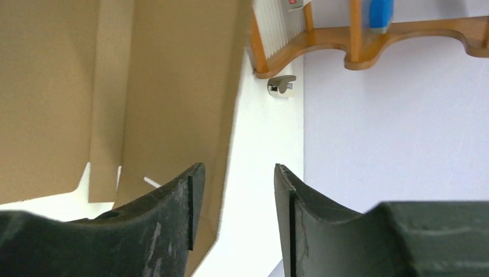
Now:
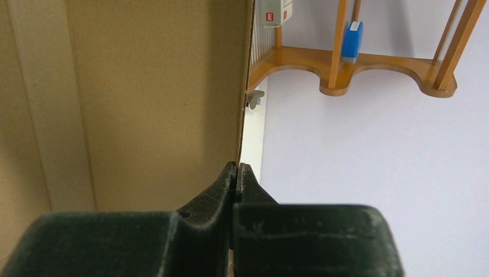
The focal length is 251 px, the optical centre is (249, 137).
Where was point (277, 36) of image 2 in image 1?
[307, 19]
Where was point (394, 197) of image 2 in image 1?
[455, 184]
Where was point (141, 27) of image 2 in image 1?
[148, 21]
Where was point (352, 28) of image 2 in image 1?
out of view
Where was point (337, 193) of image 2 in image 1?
[385, 179]
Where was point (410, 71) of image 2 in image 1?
[457, 32]
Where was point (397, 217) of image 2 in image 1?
hidden
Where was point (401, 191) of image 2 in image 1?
[463, 176]
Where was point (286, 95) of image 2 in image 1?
[323, 78]
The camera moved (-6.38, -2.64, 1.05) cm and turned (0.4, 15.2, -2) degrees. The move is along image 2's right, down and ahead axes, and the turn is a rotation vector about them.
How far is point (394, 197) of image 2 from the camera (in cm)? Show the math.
Match in image 1: (455, 184)
Lens distortion: small
With the camera's turn undone = (455, 184) rotated by (-0.4, -15.2, 2) degrees = (360, 184)
Disparity in x = 360 - 394 = -34 px
Pixels from centre = 360 - 249 = 111 px
Depth = (focal length × move right - pixels from centre × move ahead) / disparity = (251 × (-6.38) - 111 × 1.05) / (-34) = (-1601.38 - 116.55) / (-34) = -1717.93 / (-34) = 50.5 cm
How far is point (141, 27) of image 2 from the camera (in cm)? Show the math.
Match in image 1: (148, 21)
Lens distortion: small
With the camera's turn undone = (148, 21) rotated by (-0.4, -15.2, 2) degrees = (65, -1)
Disparity in x = 65 - 141 = -76 px
Pixels from centre = 65 - 249 = -184 px
Depth = (focal length × move right - pixels from centre × move ahead) / disparity = (251 × (-6.38) - (-184) × 1.05) / (-76) = (-1601.38 - (-193.2)) / (-76) = -1408.18 / (-76) = 18.5 cm
